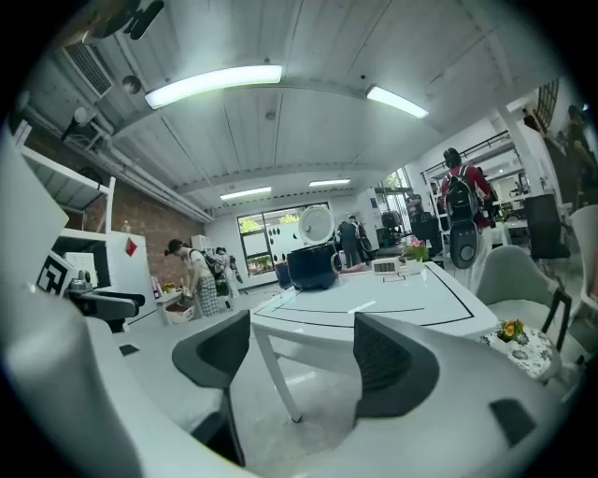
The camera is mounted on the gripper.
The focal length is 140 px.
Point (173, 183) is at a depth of 229 centimeters.
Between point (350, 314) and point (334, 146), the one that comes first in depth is point (350, 314).
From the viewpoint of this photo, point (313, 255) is 66 centimeters away.
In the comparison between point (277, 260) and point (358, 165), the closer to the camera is point (358, 165).
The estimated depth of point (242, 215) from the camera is 445 centimeters.
